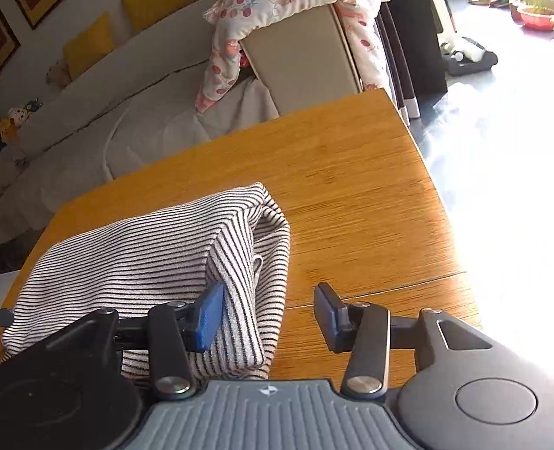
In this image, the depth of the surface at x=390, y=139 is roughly 27.3 centimeters.
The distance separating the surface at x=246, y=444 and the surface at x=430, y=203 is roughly 20.3 centimeters.
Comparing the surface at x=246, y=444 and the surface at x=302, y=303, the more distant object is the surface at x=302, y=303.
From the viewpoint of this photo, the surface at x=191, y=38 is 127.3 centimeters away.
